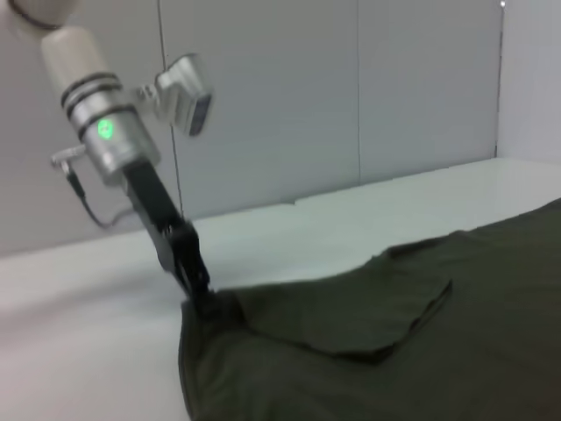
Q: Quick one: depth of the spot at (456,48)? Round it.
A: 115 cm
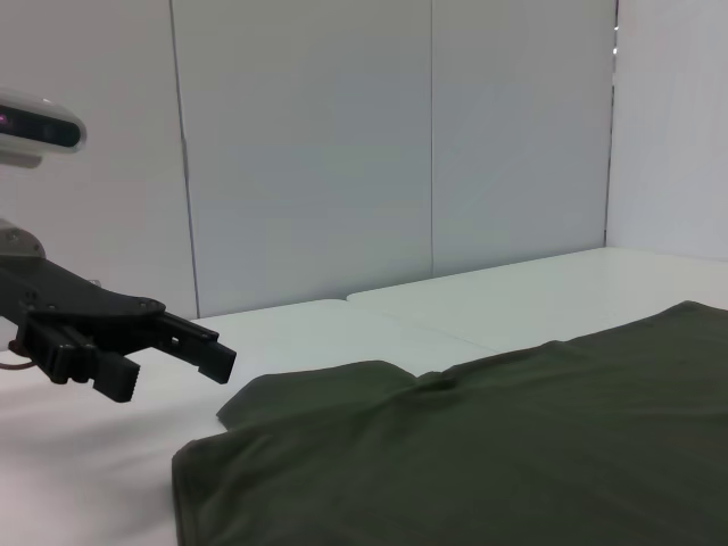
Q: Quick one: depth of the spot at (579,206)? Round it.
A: 126 cm
